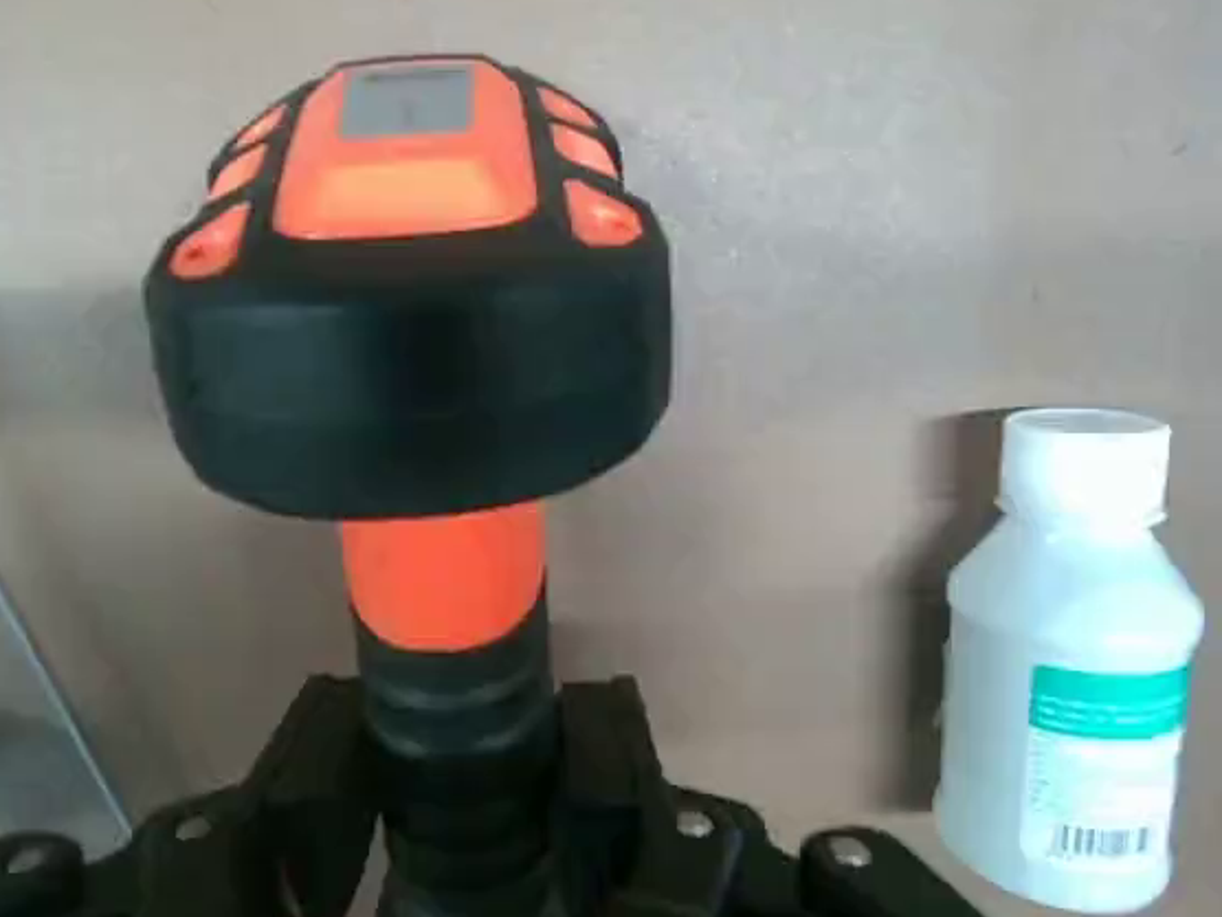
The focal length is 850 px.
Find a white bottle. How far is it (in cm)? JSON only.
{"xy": [1080, 665], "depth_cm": 16.4}
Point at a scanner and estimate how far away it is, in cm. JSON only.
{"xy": [420, 289], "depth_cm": 8.0}
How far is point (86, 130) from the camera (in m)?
0.176
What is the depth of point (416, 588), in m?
0.104
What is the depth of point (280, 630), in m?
0.203
